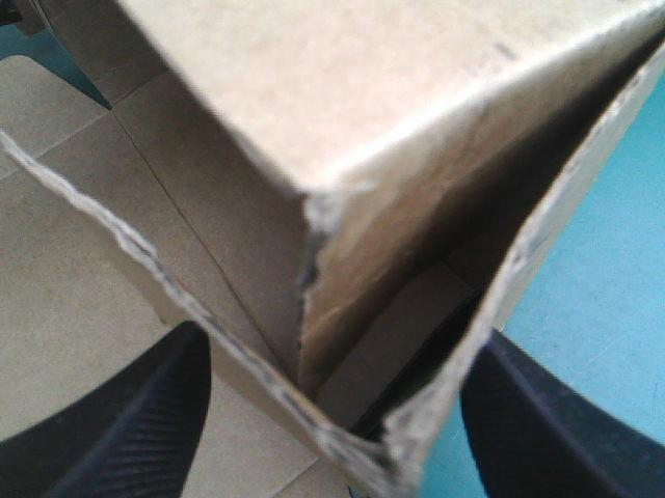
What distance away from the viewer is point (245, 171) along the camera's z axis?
11.44 inches

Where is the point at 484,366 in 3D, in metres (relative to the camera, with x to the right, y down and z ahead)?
(0.031, 0.029, 0.106)

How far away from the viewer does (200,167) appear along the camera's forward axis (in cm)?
29.4

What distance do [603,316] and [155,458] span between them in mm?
226

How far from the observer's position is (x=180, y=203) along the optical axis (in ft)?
0.94

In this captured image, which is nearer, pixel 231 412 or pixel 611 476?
pixel 611 476

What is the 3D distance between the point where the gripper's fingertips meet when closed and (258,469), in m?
0.14

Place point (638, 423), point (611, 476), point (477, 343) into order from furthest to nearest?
point (638, 423), point (477, 343), point (611, 476)

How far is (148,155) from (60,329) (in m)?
0.11

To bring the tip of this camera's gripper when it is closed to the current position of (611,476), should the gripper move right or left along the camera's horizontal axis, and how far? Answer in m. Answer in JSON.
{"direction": "right", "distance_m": 0.034}

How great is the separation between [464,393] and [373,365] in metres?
0.12

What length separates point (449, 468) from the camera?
0.740ft

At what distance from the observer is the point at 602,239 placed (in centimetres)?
26.6

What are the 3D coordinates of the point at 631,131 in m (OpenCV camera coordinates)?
(0.169, -0.053, 0.293)

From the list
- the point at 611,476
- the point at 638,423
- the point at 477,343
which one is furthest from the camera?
the point at 638,423

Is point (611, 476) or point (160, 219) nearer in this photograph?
point (611, 476)

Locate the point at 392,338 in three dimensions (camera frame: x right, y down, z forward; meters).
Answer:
(0.029, 0.053, 0.241)

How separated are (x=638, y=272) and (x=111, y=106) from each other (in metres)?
0.31

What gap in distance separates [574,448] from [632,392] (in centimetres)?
19.3

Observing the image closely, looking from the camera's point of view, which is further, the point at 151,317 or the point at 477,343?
the point at 151,317

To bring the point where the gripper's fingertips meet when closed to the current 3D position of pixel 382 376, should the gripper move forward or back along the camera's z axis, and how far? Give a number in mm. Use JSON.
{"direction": "forward", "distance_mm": 113}

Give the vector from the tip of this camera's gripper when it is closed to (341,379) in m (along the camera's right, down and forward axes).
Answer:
(0.003, 0.039, 0.114)

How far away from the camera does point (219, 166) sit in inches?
11.53

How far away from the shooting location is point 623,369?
0.24 m

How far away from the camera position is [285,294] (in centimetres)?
25.9

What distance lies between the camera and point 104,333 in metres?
0.27
